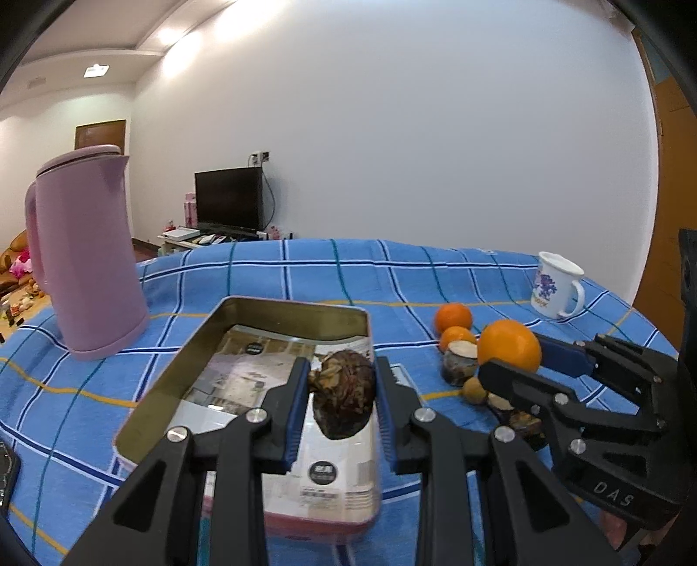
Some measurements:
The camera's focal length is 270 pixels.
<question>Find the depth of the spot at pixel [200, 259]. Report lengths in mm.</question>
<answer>348 millimeters</answer>
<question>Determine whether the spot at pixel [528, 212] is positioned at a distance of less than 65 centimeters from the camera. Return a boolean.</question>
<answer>False</answer>
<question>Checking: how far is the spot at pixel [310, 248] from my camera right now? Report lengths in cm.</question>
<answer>39.4 centimeters</answer>
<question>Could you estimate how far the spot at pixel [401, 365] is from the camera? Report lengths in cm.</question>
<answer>25.0 centimeters</answer>
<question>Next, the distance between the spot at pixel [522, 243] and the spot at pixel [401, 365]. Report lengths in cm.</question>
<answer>125.6 centimeters</answer>
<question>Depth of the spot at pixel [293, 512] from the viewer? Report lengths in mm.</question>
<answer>118 millimeters</answer>
